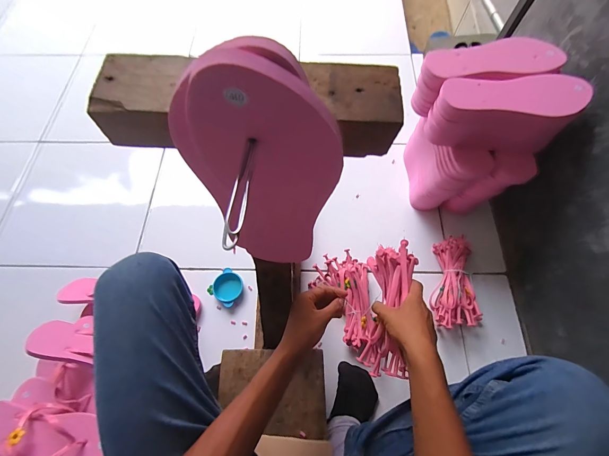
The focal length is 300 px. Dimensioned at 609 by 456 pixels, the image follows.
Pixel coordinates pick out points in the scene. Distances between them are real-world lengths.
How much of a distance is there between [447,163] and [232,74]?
574mm

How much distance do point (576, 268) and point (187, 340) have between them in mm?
684

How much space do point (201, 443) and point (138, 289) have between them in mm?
196

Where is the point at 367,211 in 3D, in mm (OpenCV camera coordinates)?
(170, -45, 801)

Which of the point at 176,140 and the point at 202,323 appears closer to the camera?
the point at 176,140

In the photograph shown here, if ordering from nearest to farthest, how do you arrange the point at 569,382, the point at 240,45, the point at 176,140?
the point at 240,45 < the point at 176,140 < the point at 569,382

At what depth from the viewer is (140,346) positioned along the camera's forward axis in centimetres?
35.2

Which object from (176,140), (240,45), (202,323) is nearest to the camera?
(240,45)

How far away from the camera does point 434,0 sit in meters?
1.337

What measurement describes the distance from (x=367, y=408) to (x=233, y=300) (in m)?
0.365

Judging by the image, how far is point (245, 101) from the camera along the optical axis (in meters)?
0.159

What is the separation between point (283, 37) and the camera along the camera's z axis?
1.085 m

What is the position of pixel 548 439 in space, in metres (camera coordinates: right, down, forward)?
(0.250, 0.217, 0.304)

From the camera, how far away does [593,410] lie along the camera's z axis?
0.301 metres

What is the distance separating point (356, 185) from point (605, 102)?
501mm

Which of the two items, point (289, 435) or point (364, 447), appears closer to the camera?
point (364, 447)

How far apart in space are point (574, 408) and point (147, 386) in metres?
0.468

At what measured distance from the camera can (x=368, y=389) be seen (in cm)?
62.0

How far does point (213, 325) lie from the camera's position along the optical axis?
68.9 cm

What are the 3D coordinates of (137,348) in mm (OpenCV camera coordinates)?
(-198, 142, 351)

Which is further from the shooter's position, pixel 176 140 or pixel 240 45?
pixel 176 140

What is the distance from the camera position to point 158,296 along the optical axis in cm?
37.6

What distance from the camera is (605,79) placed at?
0.504 metres
